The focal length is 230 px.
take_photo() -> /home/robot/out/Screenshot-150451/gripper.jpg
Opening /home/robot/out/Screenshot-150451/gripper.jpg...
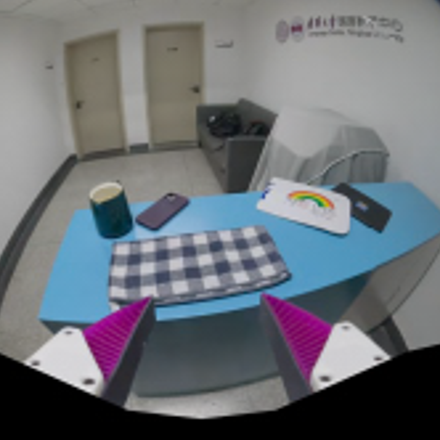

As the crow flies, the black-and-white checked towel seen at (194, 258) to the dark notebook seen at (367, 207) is 24.4 in.
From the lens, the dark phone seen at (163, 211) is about 25.4 in away.
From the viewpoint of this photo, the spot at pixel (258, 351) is 25.0 in away.
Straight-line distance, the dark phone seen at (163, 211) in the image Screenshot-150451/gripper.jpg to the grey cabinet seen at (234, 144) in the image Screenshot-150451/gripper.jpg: 55.4 in.
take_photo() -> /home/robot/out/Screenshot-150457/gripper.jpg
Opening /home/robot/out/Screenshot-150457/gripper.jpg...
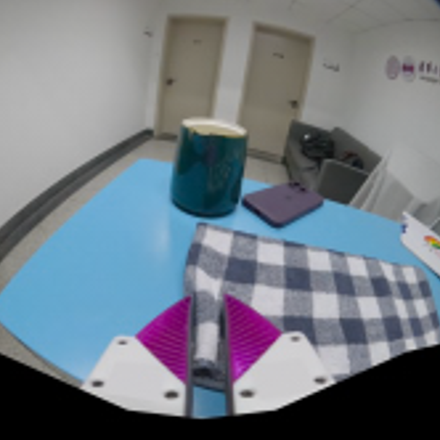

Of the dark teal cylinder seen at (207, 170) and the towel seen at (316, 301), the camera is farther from the dark teal cylinder.
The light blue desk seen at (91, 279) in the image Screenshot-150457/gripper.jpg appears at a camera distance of 7.6 in.
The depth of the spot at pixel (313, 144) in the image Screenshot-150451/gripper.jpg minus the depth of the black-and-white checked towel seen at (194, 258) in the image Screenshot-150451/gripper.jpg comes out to 21.1 in.
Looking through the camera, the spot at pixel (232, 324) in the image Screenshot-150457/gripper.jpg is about 4.6 in away.
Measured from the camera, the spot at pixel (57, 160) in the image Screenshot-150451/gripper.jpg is 112.0 in away.
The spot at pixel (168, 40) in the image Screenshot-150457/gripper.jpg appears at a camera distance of 108.0 in.
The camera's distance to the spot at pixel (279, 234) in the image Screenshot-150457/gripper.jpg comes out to 12.4 in.
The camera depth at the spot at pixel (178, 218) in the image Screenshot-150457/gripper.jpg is 11.8 in.
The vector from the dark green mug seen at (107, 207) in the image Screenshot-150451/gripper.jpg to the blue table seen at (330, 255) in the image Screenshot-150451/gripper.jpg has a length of 21.9 in.
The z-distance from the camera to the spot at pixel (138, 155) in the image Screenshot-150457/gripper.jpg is 115.2 in.
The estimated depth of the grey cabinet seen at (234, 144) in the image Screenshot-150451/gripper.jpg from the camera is 74.1 in.
